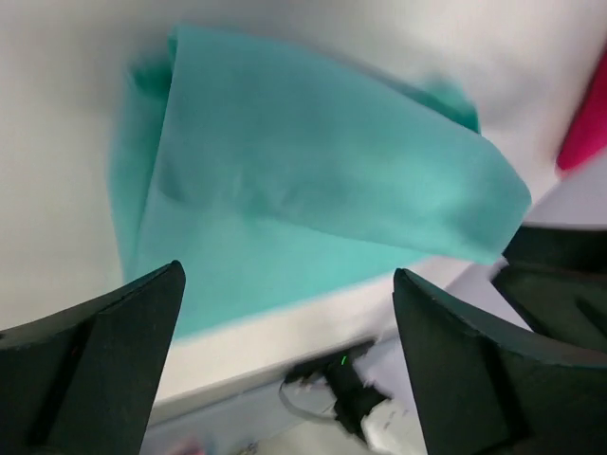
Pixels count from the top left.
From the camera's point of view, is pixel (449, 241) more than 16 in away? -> no
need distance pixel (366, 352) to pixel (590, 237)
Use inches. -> 22.7 in
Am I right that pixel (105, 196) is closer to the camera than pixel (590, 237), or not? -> yes
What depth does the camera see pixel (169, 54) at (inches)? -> 6.4 in
